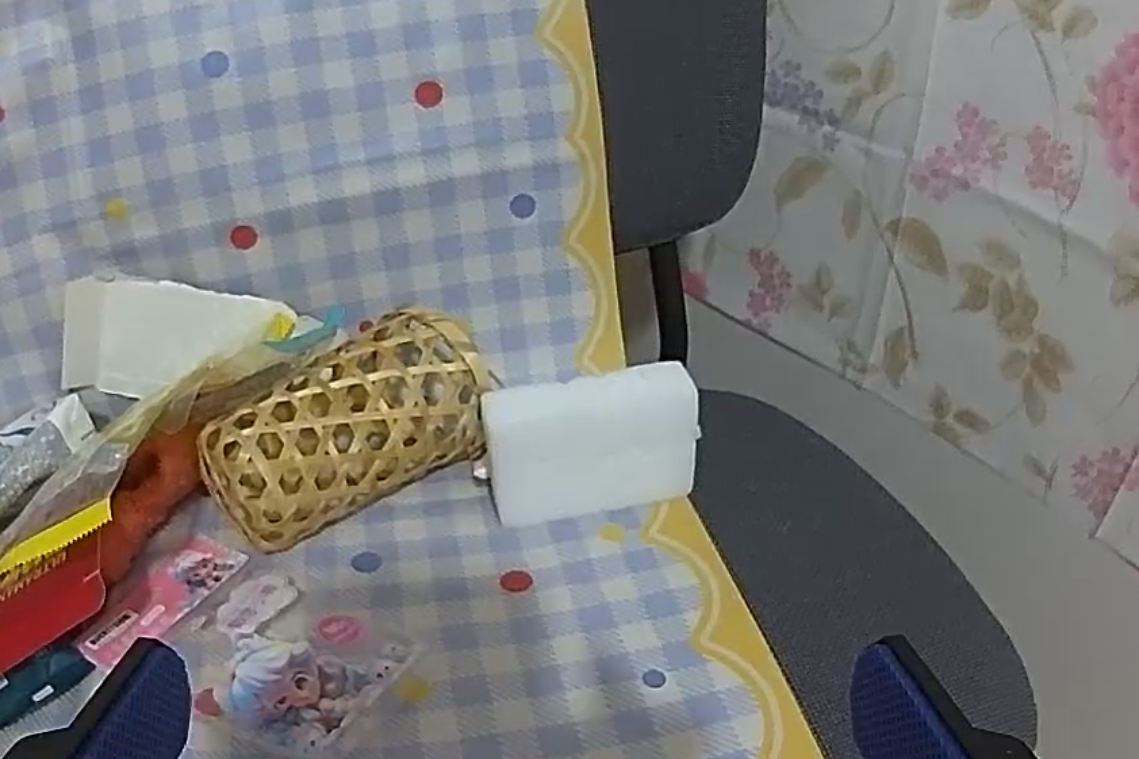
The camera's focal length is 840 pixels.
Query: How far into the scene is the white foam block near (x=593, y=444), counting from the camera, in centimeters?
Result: Looks like 39.9 cm.
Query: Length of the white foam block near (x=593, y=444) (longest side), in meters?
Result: 0.104 m or so.
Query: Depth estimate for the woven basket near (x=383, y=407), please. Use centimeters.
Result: Roughly 39.4 cm.
